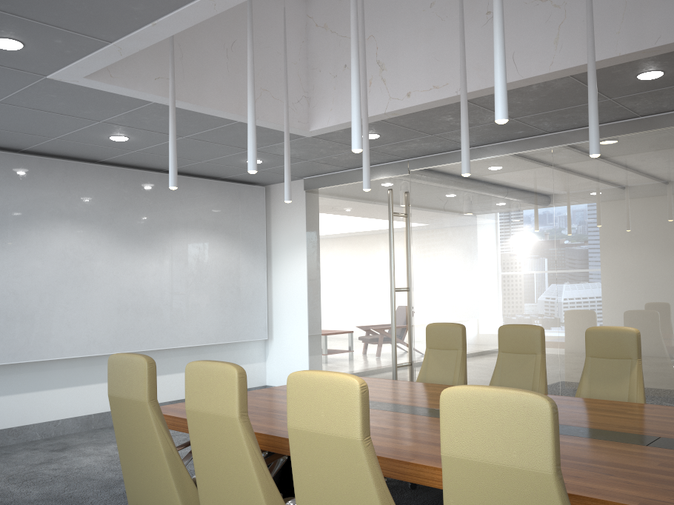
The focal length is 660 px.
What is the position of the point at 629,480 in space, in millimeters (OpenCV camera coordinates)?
(1283, 1001, 2865)

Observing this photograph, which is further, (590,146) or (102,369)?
(102,369)

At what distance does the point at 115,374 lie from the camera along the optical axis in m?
3.92

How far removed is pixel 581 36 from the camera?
5.23 metres

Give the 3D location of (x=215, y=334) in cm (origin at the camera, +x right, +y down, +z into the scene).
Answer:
(-181, 123, 981)

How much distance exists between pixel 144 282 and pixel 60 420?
6.71 ft

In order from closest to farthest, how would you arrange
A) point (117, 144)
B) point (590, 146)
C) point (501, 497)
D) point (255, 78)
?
point (501, 497)
point (590, 146)
point (255, 78)
point (117, 144)

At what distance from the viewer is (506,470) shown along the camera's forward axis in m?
2.24

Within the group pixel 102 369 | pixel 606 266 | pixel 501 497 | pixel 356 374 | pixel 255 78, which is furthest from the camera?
pixel 356 374

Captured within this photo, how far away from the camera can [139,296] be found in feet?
29.2

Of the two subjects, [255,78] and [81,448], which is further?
[81,448]

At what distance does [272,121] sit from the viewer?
680 cm

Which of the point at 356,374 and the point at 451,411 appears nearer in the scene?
the point at 451,411

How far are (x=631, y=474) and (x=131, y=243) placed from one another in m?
7.26

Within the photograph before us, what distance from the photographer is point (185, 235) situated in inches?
374

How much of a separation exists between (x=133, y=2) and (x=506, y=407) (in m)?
3.21

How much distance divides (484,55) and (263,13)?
2392 millimetres

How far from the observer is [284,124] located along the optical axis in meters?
6.51

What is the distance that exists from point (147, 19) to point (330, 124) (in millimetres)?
3019

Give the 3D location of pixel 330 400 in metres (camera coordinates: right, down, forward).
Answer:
(-0.03, 0.63, 2.77)

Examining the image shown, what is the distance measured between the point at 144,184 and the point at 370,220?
3.18 m

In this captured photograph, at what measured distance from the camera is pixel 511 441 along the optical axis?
7.29 feet

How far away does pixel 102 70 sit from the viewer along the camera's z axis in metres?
5.40
